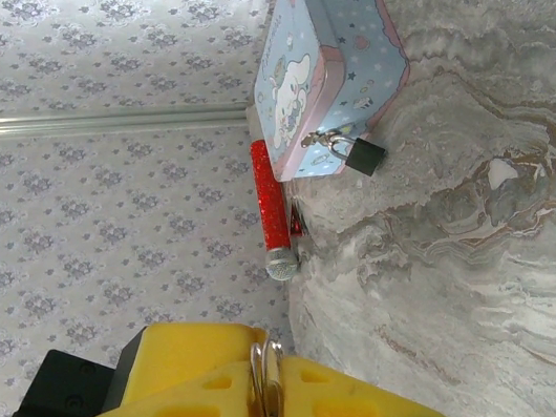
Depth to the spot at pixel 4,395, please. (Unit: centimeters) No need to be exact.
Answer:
62
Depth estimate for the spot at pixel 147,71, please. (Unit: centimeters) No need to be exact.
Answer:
75
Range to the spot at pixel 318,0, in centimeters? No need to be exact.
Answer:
34
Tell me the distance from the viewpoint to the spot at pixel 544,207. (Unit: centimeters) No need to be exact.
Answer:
23
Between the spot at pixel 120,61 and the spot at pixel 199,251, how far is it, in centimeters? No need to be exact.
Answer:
37
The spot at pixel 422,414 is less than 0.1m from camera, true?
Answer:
yes
